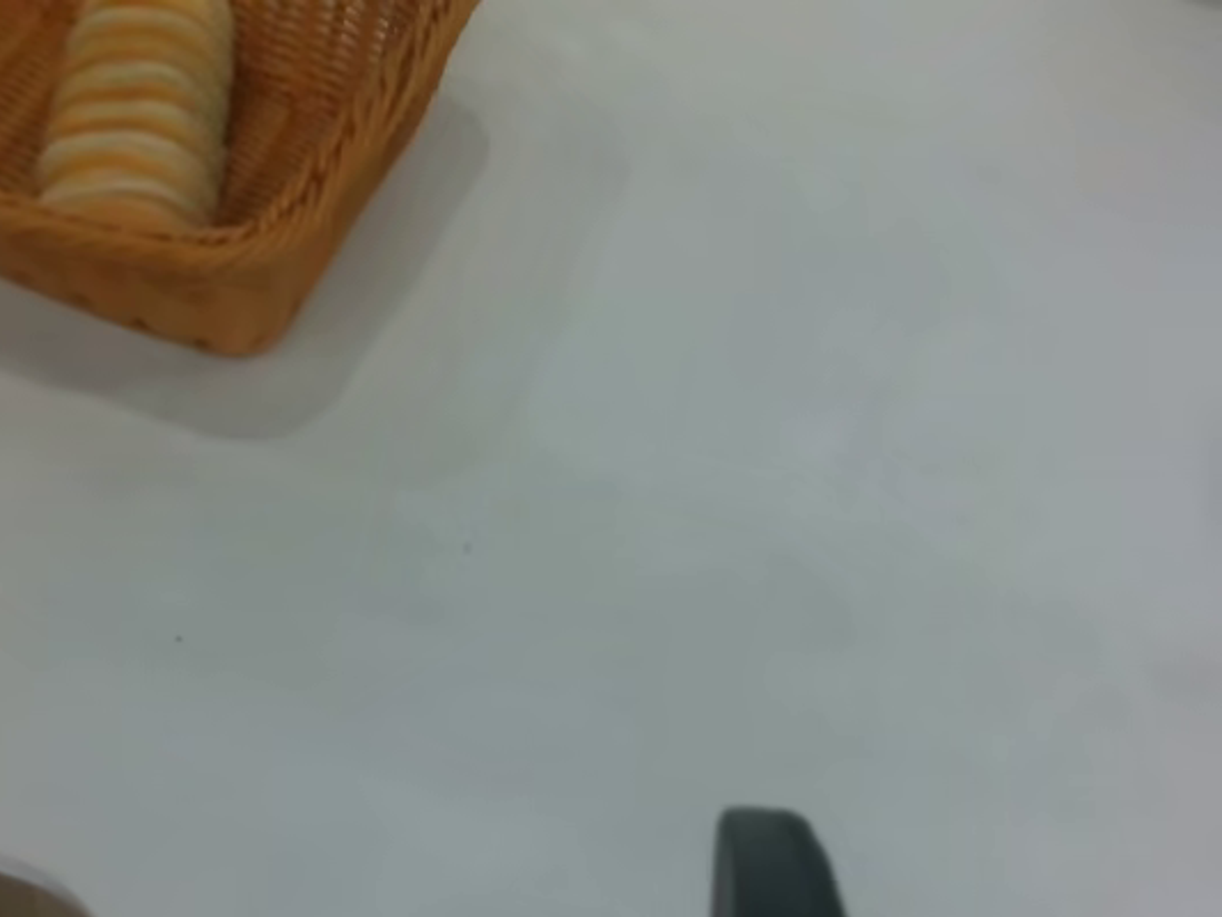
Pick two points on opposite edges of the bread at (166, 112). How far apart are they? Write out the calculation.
Real size: about 6.5 cm
Edges: (54, 102), (228, 119)
Apparent size = sqrt((228 - 54)^2 + (119 - 102)^2) = 175 px
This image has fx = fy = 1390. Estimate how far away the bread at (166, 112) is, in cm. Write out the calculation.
Depth = focal length * real size / apparent size = 1390 * 6.5 / 175 = 51.6 cm
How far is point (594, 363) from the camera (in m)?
0.529
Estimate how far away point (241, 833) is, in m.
0.425
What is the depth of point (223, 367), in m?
0.514
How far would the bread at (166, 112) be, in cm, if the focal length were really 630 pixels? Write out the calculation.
Depth = focal length * real size / apparent size = 630 * 6.5 / 175 = 23.4 cm
